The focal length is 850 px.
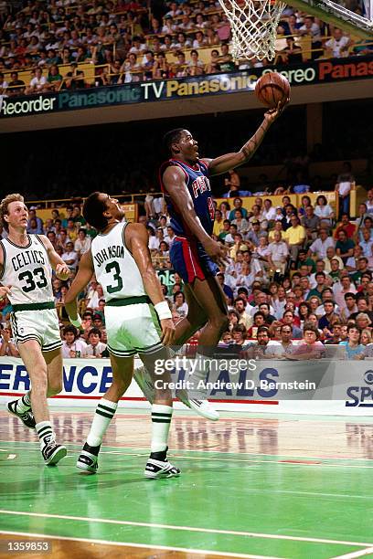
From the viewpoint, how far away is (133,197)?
70.0ft

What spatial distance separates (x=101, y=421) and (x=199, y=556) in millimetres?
2786

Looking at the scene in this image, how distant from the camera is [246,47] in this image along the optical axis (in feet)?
37.9

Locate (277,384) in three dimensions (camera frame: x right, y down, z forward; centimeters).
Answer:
(138, 158, 1291)

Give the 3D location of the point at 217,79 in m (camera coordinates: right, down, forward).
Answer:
(0.68, -4.47, 19.00)

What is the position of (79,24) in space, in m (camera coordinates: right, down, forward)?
(-2.93, -6.98, 23.30)

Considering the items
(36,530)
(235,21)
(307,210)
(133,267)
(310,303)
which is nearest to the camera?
(36,530)

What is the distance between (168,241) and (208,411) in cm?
1138

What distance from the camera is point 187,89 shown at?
63.3 ft

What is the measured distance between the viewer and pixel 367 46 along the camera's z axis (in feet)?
58.0

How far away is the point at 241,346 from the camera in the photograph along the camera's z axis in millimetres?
12891

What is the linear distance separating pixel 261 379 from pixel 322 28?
909 cm

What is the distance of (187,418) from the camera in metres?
11.6

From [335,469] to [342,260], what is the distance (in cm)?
949

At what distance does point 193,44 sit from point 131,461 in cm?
1477

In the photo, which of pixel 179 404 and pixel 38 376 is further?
pixel 179 404

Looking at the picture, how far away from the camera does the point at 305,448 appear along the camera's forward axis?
8.34m

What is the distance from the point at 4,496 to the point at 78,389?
28.1 ft

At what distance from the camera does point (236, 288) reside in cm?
1617

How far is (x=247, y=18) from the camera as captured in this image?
35.9ft

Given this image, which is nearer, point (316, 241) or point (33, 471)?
point (33, 471)

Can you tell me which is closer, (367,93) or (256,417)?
(256,417)

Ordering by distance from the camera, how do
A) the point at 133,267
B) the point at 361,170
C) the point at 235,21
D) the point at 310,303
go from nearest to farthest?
the point at 133,267 → the point at 235,21 → the point at 310,303 → the point at 361,170
